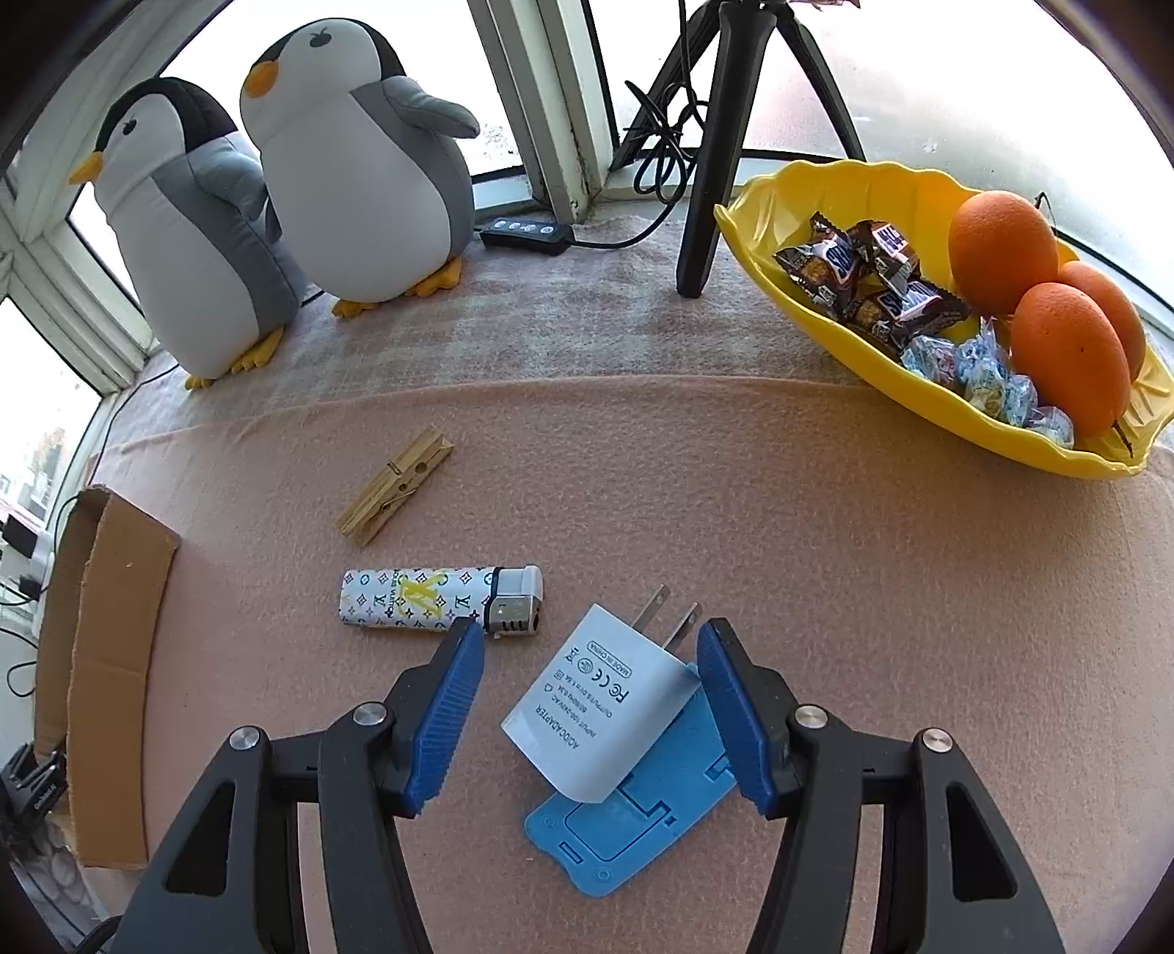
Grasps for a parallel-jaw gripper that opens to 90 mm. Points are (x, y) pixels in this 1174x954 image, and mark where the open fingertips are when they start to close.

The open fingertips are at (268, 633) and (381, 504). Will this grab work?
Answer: No

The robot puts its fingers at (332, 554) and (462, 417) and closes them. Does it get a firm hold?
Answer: Yes

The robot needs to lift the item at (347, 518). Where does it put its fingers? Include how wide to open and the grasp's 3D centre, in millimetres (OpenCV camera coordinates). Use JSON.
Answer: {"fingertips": [[374, 470], [434, 500]], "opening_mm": 41, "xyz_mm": [-81, -11, 184]}

